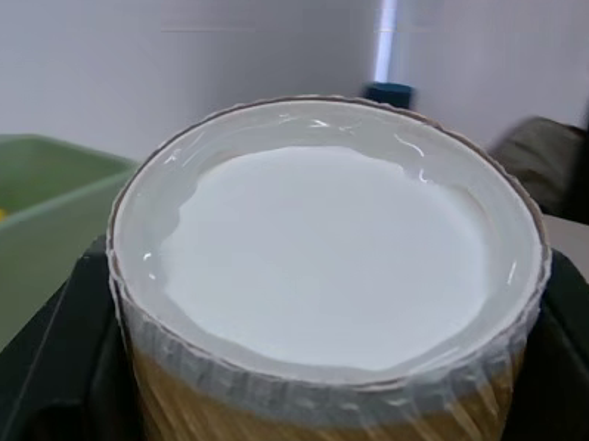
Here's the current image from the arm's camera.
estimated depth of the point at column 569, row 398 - 0.066 meters
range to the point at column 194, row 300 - 0.066 meters
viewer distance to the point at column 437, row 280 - 0.072 meters
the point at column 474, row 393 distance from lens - 0.064 meters
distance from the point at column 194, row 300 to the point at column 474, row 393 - 0.032 meters
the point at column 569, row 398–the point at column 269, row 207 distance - 0.042 meters
